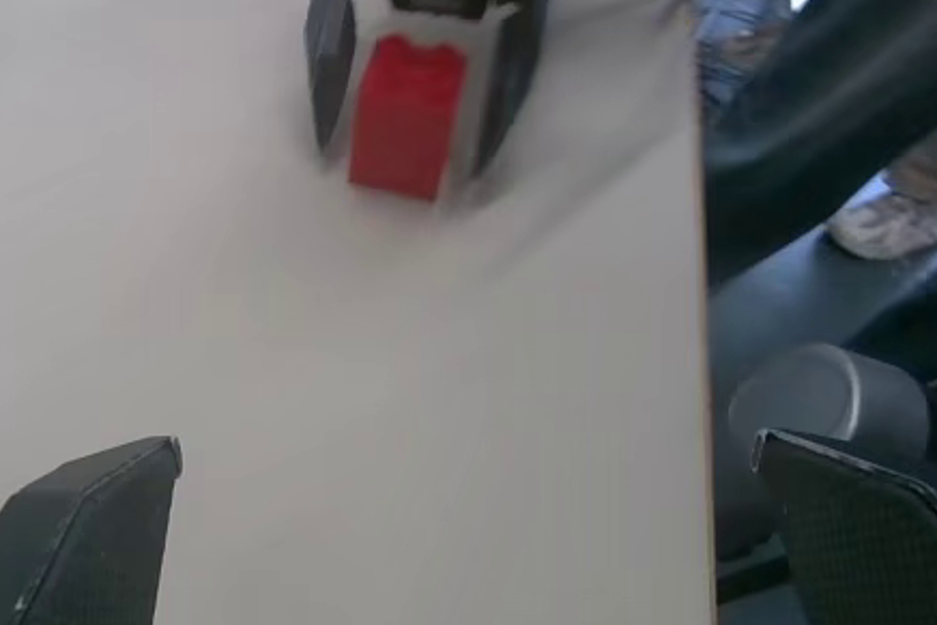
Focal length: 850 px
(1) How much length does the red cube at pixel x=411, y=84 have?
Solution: 1.9 inches
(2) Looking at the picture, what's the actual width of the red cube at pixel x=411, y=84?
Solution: 1.2 inches
